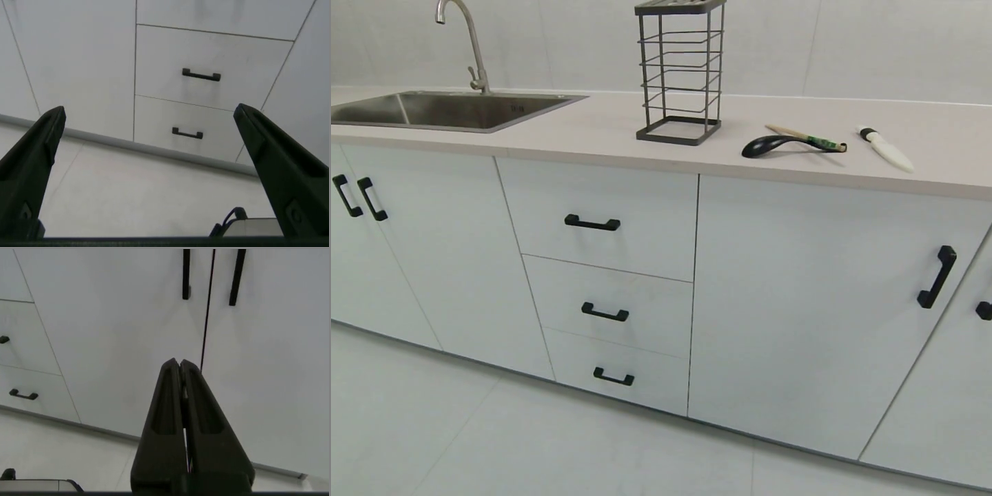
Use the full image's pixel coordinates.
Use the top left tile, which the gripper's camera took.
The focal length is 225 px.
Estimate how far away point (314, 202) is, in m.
0.07
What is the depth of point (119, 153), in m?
0.93
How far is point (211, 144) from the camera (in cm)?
76.7
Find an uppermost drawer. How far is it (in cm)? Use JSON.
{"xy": [218, 13], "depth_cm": 51.8}
